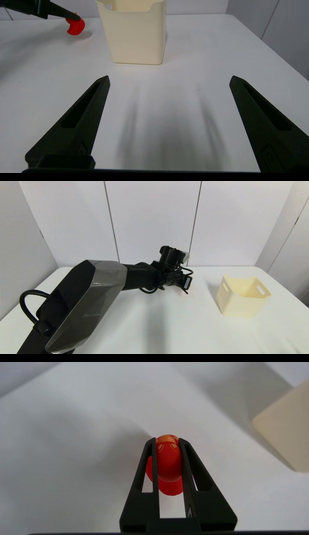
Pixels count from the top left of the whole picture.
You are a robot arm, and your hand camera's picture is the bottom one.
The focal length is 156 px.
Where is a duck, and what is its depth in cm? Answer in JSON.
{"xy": [168, 462], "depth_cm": 11.4}
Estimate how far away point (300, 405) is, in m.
0.15
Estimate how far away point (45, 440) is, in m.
0.18
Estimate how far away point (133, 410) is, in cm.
20.3
